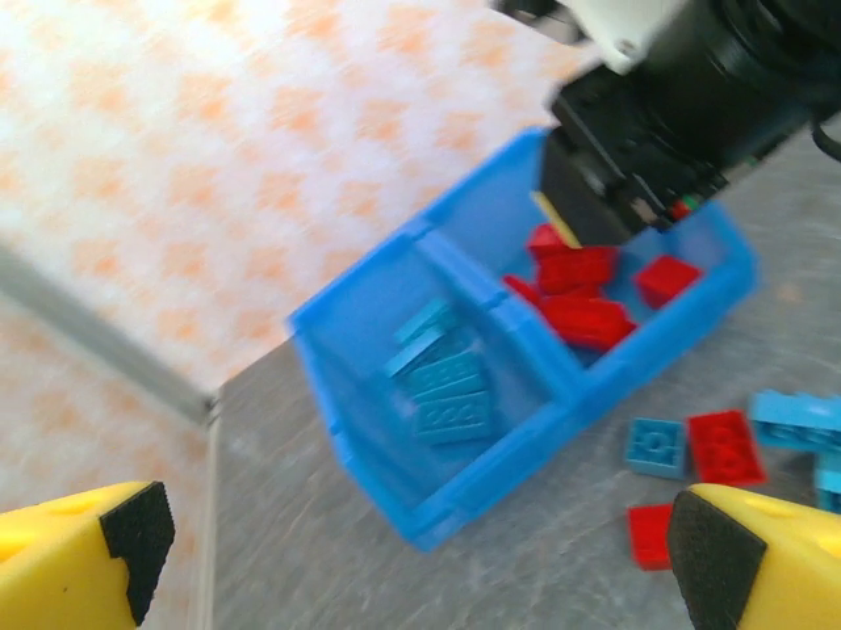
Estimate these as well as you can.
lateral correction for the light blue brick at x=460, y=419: right
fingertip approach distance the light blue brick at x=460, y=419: 11.0 in
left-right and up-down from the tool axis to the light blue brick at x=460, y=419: right: 1.3 in; down: 7.5 in
